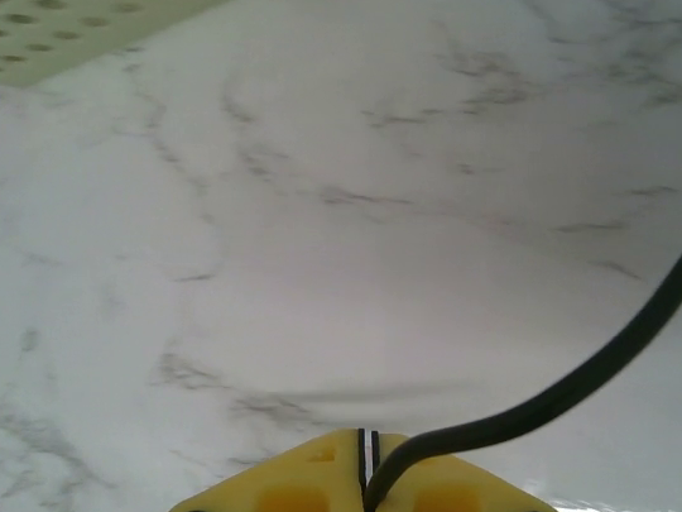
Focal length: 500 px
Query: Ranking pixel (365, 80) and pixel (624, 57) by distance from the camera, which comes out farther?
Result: The farther one is pixel (365, 80).
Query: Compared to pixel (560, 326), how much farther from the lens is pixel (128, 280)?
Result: I'd say 7.1 centimetres.
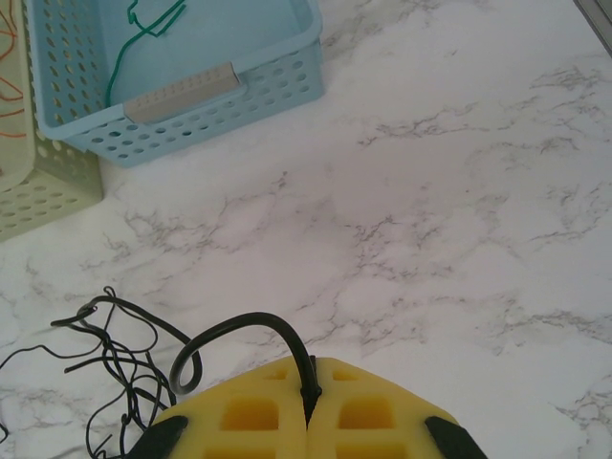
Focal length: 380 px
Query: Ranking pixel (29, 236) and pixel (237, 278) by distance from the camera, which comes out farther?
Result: The farther one is pixel (29, 236).
